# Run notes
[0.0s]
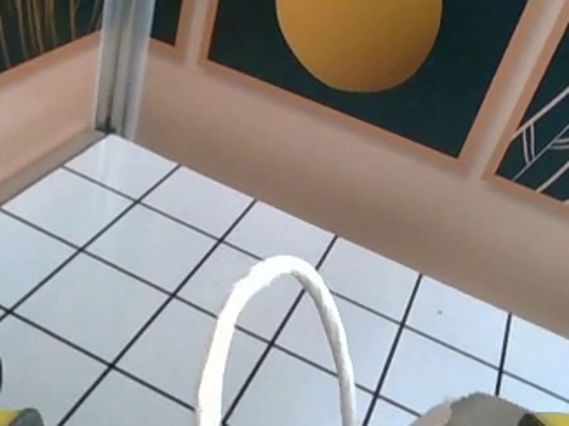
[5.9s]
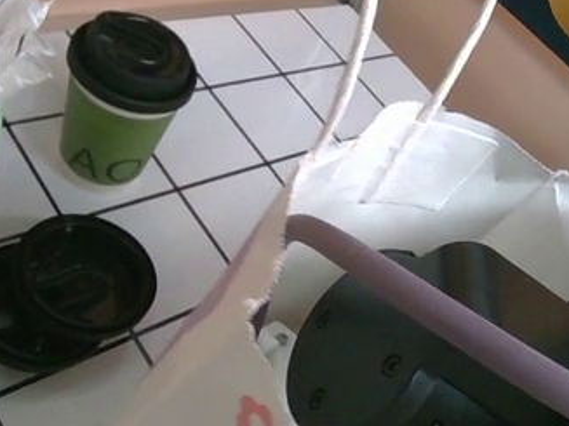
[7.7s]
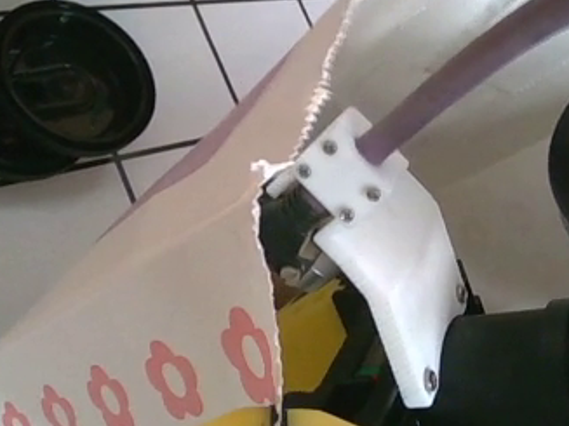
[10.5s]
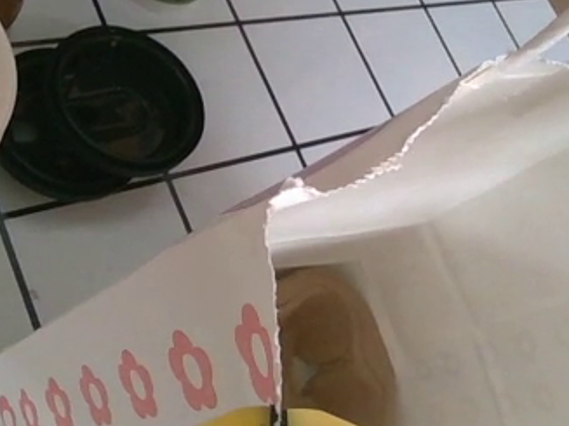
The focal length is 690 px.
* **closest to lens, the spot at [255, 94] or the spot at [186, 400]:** spot at [186, 400]
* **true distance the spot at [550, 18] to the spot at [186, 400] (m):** 0.690
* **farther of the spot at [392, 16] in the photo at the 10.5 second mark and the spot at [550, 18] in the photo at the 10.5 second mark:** spot at [550, 18] in the photo at the 10.5 second mark
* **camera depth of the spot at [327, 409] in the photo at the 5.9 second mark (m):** 0.188
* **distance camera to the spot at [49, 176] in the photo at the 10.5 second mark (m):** 0.346
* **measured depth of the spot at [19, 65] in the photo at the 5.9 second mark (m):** 0.286
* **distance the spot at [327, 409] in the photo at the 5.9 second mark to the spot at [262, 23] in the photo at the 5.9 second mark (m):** 0.640
